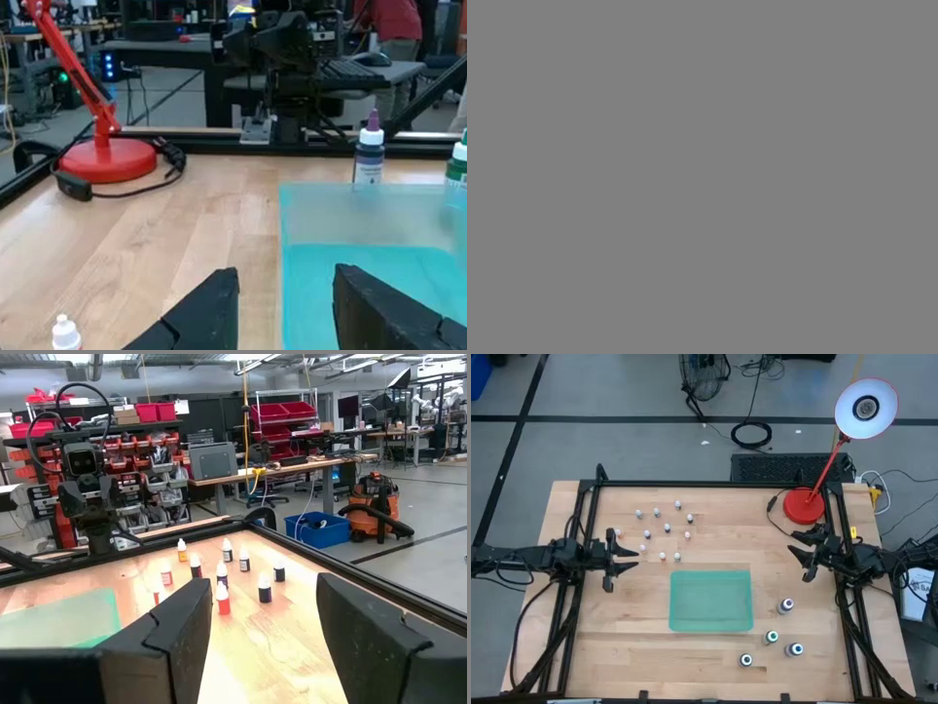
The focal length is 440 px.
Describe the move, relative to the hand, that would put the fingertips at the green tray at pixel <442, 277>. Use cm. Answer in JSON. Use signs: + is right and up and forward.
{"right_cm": 17.4, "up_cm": -14.9, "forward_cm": 25.9}
